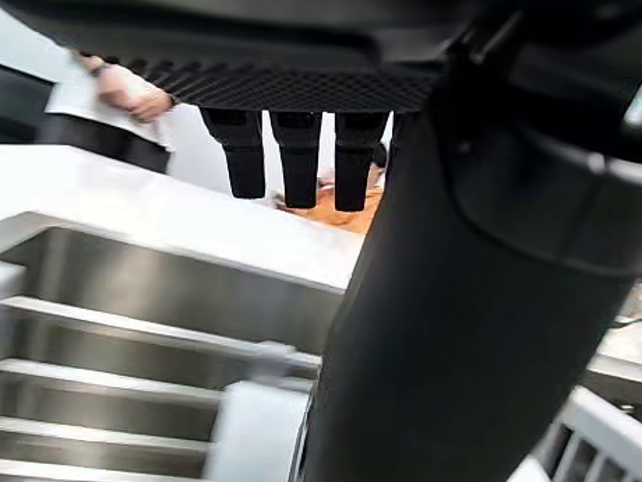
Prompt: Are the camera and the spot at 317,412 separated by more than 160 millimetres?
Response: No.

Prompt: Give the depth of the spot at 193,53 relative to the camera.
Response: 53 millimetres.

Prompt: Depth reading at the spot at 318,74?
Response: 61 millimetres.

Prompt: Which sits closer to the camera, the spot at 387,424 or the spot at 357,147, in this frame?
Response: The spot at 387,424.

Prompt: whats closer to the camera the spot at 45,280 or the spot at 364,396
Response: The spot at 364,396.

